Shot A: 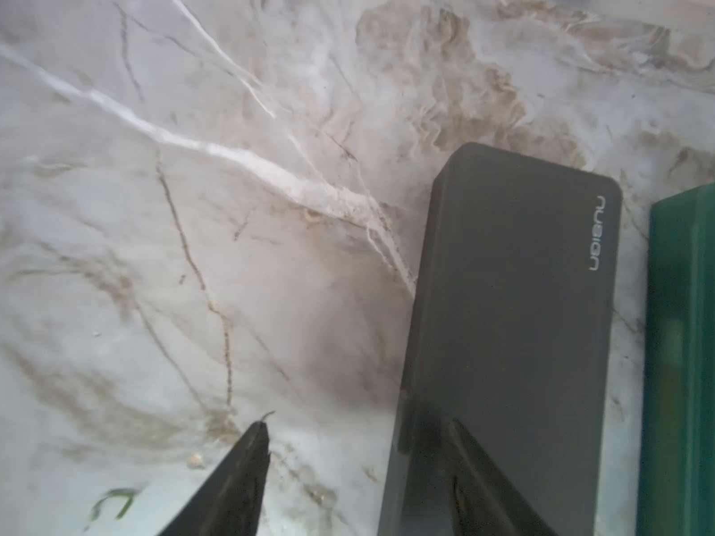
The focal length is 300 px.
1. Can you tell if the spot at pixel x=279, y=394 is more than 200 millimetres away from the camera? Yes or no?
no
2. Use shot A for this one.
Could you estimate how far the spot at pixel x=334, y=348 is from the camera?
122 millimetres
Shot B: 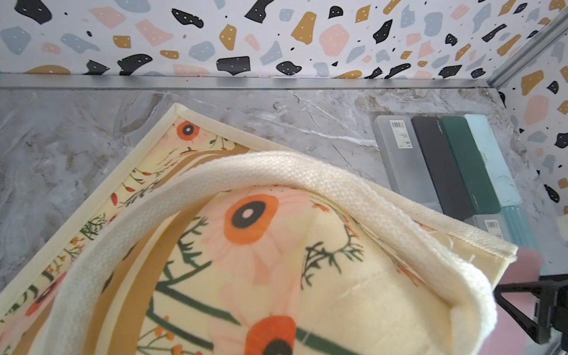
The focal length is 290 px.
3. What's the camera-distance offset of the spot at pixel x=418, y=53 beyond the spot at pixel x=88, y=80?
172 millimetres
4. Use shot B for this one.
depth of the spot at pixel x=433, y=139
546 millimetres
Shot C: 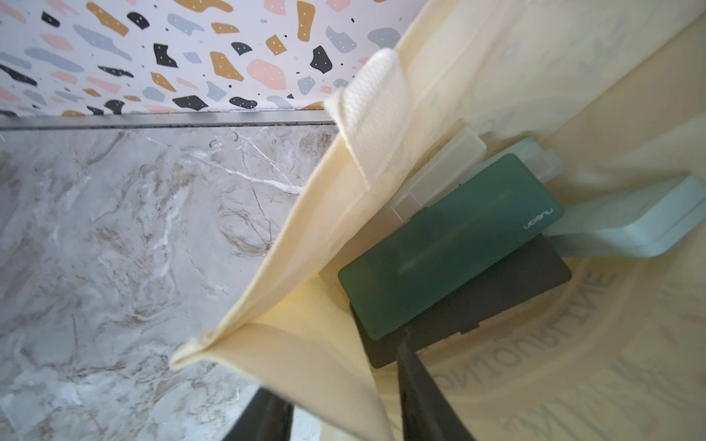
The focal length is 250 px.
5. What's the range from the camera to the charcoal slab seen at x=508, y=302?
219 millimetres
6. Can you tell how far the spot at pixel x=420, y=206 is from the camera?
242 millimetres
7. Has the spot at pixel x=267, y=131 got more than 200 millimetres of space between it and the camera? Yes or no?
yes
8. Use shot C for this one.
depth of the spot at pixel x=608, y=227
189 millimetres
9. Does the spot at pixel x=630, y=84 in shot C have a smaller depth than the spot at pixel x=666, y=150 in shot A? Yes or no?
no
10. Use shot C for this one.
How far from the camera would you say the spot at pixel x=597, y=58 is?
188 millimetres
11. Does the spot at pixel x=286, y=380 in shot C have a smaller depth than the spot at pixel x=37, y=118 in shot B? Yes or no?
yes
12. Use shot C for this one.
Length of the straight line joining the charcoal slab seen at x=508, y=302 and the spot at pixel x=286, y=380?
219 millimetres
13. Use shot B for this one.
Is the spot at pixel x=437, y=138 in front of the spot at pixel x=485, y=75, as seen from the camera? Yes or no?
yes
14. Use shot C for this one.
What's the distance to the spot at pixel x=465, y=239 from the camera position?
220 millimetres
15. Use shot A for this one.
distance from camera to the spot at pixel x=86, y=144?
120 millimetres
